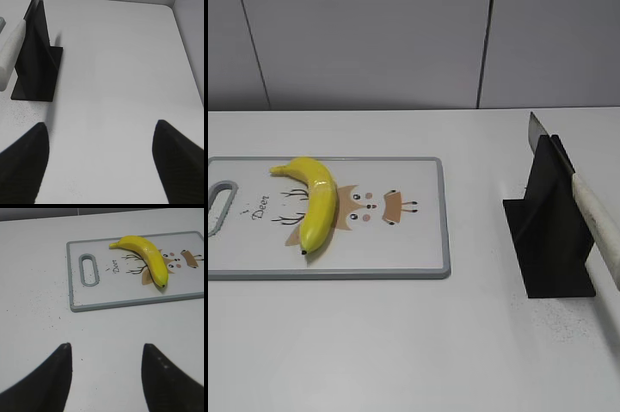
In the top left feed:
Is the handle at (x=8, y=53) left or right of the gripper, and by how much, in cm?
11.9 cm to the left
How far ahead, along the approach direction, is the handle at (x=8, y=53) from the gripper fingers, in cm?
17.3 cm
